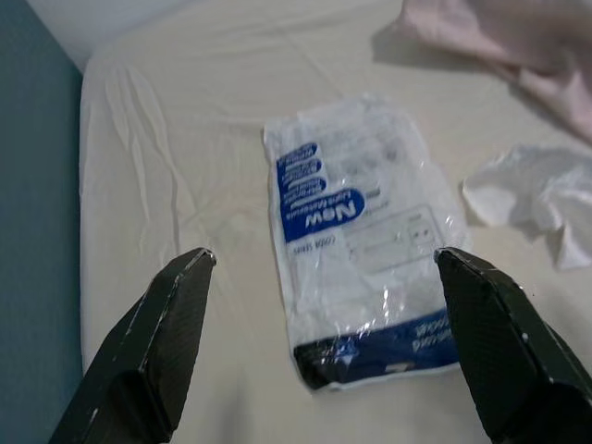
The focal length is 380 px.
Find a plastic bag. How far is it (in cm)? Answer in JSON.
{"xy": [357, 241], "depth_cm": 36.9}
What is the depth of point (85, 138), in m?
0.584
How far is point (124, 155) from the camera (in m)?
0.545
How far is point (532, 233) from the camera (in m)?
0.334
